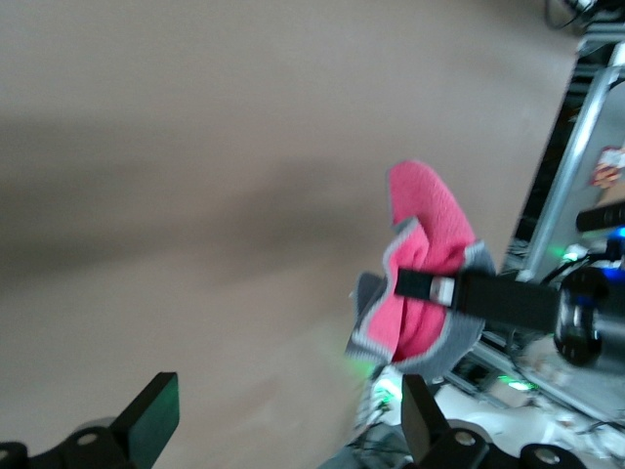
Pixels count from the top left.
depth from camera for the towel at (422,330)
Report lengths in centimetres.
Roughly 33.1 cm from the viewpoint.
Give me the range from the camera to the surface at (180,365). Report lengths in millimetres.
Depth: 509 mm.
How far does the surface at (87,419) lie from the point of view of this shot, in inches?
It's about 17.3 in away.
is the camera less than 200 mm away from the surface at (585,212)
no
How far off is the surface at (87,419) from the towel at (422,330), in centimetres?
roughly 40.0 cm
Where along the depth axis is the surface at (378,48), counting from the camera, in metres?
Approximately 0.557 m.
